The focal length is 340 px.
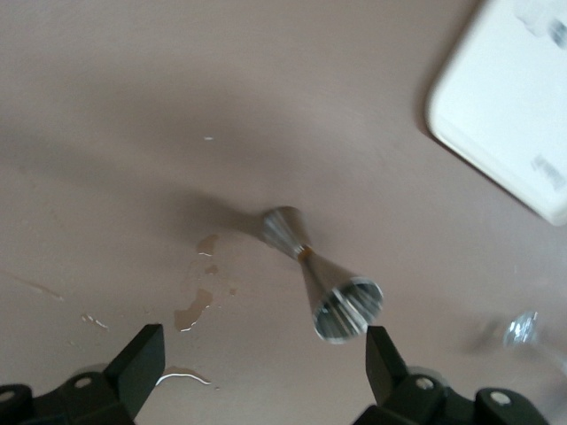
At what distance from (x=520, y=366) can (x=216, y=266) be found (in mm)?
624

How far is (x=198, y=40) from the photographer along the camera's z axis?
21.9cm

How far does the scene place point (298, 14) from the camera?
0.234m

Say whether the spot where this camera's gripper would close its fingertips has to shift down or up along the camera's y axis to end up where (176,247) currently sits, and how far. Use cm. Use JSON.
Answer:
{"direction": "up", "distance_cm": 3.7}

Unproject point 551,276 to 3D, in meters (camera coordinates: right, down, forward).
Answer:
(0.405, 0.092, 0.519)

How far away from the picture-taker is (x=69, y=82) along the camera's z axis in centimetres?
20.5

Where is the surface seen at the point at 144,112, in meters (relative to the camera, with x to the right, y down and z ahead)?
(-0.094, -0.068, 0.226)

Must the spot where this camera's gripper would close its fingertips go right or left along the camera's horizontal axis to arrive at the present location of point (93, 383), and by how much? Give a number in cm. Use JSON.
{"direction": "left", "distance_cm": 4.8}

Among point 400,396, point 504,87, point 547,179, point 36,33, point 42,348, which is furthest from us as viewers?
point 547,179

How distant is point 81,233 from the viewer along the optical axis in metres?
0.244

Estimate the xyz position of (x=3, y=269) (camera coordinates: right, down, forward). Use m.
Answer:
(-0.196, 0.037, 0.235)

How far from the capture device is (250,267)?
31.0cm

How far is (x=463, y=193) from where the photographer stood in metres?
0.369

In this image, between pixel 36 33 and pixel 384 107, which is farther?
pixel 384 107

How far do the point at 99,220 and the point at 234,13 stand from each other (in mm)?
169

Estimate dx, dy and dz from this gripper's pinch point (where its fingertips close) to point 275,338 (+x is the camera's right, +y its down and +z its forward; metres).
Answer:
(-0.001, 0.066, 0.196)

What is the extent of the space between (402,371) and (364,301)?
0.104m

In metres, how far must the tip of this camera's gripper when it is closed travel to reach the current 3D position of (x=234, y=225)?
0.137

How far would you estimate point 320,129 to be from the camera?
0.277 metres

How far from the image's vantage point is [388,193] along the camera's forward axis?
33.1cm

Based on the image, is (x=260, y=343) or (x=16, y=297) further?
(x=260, y=343)

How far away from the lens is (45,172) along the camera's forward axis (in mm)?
220

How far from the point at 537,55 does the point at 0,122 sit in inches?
17.13

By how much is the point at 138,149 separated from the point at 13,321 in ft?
0.530

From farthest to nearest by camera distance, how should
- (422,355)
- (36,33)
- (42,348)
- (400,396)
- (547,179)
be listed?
(422,355) → (547,179) → (42,348) → (36,33) → (400,396)

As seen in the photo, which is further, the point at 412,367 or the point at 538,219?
the point at 412,367

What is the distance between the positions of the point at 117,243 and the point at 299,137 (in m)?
0.162
